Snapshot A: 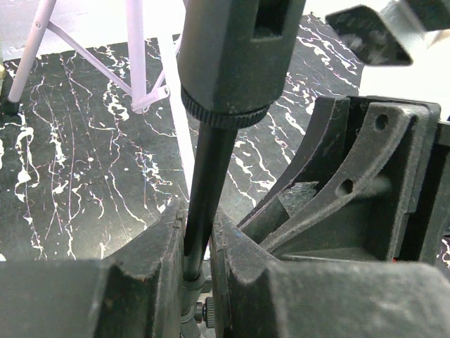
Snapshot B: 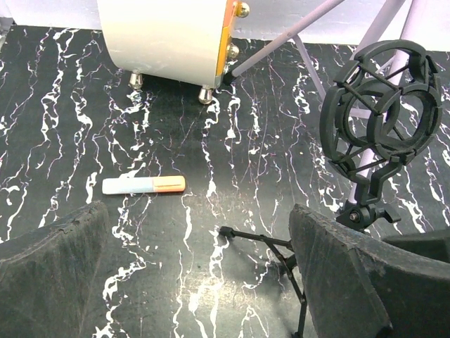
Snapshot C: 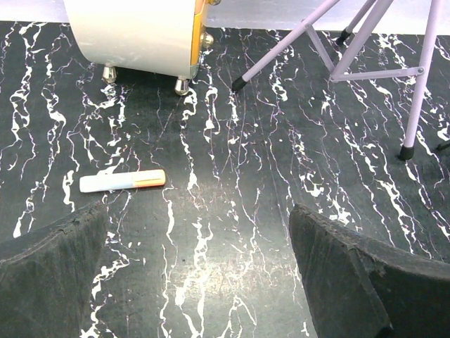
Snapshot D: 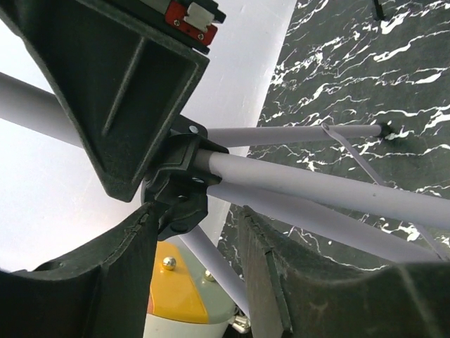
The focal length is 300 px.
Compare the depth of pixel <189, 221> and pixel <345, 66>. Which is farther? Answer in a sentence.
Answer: It's pixel <345, 66>.
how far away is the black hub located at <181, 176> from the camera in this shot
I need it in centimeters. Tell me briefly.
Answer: Close to 13.4 centimetres.
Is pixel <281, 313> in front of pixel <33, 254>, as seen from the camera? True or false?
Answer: true
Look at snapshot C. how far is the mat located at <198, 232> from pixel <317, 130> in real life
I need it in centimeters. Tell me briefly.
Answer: 28.0 centimetres
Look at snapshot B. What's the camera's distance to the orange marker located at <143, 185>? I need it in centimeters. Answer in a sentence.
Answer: The depth is 43.1 centimetres.
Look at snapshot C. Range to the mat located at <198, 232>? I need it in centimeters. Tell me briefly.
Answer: Approximately 41.4 centimetres.
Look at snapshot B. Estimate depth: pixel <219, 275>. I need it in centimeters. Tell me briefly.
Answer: Roughly 39.8 centimetres from the viewpoint.
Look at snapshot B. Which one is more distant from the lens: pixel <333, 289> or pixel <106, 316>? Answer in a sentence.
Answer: That's pixel <106, 316>.
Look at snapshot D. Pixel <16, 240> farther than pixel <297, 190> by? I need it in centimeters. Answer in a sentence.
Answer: That's about 39.0 centimetres.
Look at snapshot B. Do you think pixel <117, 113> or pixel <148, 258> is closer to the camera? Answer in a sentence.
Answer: Pixel <148, 258> sits closer.
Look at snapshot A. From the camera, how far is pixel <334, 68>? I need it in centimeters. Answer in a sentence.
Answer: It's about 61.5 centimetres away.
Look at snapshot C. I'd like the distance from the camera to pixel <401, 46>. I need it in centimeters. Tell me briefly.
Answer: Roughly 70.8 centimetres.
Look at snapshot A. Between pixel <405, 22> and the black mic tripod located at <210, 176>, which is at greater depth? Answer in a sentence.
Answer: I think pixel <405, 22>.
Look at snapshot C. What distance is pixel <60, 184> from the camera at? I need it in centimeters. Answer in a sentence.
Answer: That's 41.0 centimetres.
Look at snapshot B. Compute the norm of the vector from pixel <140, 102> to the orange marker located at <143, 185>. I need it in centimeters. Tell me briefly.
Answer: Roughly 16.8 centimetres.
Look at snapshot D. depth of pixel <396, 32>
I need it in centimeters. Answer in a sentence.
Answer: That's 43.8 centimetres.
